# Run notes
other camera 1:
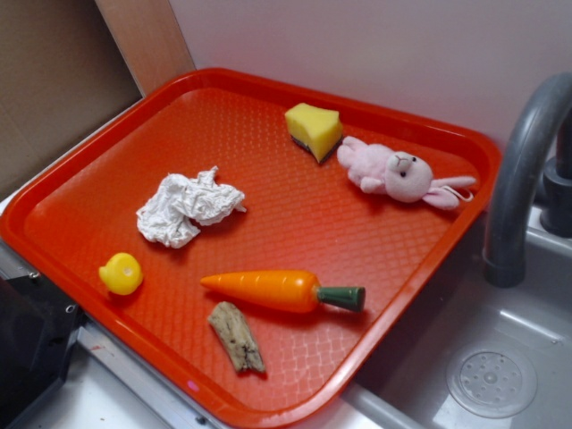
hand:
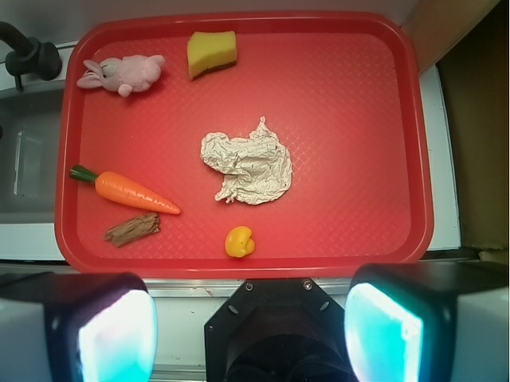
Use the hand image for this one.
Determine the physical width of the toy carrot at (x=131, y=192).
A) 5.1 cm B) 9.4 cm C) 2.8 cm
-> C
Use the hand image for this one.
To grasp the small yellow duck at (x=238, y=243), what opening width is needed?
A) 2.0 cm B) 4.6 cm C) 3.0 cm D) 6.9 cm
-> C
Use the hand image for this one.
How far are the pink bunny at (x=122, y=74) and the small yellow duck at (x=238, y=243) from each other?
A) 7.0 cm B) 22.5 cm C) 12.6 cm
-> B
